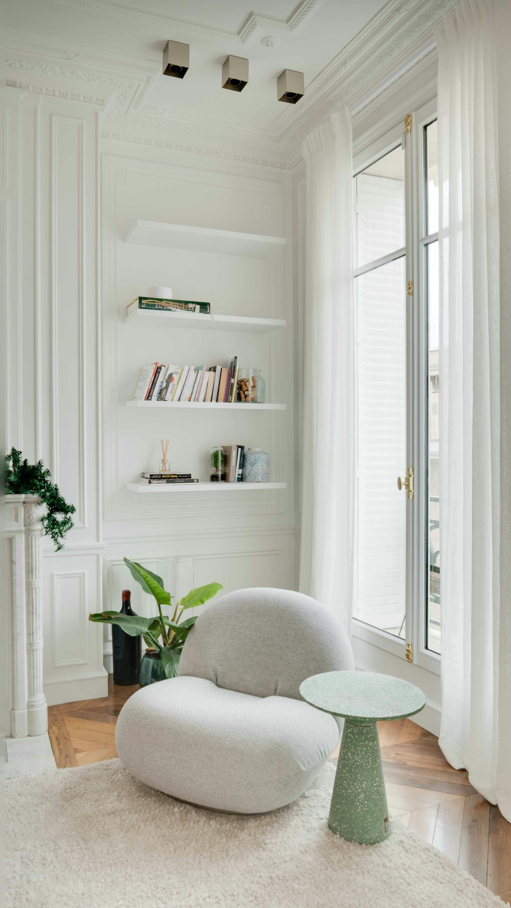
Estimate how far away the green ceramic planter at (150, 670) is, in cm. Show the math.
Endpoints: (148, 649), (148, 685)
Actual size: about 17.1 cm
Size in pixels = 685 - 649 = 36 px
Focal length: about 610 px
Distance = focal length * actual size / size in pixels = 610 * 17.1 / 36 = 289.8 cm
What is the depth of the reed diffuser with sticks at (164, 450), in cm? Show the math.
Endpoints: (163, 440), (163, 473)
Actual size: about 18.3 cm
Size in pixels = 473 - 440 = 33 px
Distance = focal length * actual size / size in pixels = 610 * 18.3 / 33 = 338.3 cm
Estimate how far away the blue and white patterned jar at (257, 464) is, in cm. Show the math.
Endpoints: (255, 449), (255, 482)
Actual size: about 18.8 cm
Size in pixels = 482 - 449 = 33 px
Distance = focal length * actual size / size in pixels = 610 * 18.8 / 33 = 347.5 cm
